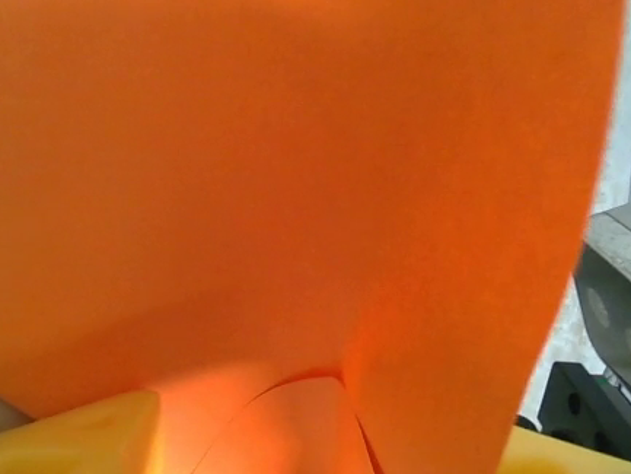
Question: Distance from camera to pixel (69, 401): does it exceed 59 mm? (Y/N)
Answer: Y

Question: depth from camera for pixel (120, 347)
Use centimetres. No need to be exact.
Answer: 9 cm

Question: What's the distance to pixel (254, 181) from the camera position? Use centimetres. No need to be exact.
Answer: 10 cm

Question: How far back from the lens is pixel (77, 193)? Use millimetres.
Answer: 78 mm

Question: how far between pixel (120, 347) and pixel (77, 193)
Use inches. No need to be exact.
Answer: 1 in

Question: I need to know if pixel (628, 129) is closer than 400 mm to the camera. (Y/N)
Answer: N

